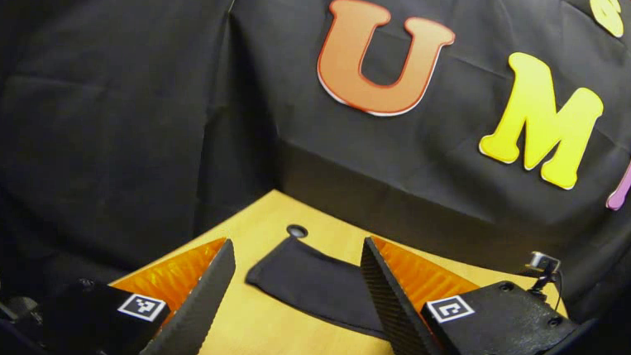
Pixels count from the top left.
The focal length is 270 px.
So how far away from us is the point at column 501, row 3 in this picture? 38.3 centimeters.
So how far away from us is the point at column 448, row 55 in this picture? 47.9 centimeters.
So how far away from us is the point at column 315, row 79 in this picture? 59.0 centimeters.
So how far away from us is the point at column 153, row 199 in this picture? 65.3 centimeters.
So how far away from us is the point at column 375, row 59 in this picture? 53.8 centimeters.
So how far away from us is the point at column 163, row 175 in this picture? 64.7 centimeters.
